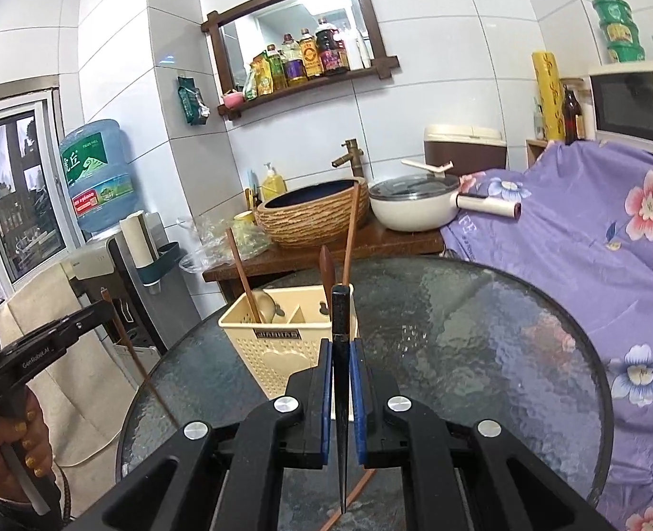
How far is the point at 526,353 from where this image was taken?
1.073ft

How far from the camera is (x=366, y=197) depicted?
0.93 m

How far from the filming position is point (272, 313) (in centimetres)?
36.0

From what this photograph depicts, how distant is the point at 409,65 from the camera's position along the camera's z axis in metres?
0.93

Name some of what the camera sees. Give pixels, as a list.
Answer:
- black chopstick (340, 392)

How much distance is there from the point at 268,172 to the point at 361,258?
2.221 feet

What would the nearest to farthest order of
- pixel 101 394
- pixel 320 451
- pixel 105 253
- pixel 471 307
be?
pixel 320 451 → pixel 471 307 → pixel 105 253 → pixel 101 394

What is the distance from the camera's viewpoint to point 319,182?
1.23 m

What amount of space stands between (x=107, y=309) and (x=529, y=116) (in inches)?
55.50

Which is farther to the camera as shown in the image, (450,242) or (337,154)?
(337,154)

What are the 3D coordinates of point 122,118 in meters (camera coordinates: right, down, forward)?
(-0.794, -0.568, 0.825)

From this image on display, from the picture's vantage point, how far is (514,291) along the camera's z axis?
1.505ft

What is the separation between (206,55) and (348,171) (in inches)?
34.83

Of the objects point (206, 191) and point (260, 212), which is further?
point (206, 191)

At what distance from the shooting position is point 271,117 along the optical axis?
1.14m

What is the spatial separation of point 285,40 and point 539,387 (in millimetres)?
1297

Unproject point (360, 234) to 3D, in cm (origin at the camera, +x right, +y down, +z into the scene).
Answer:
(10.6, -9.5, 91.0)

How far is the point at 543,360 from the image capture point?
0.30 meters
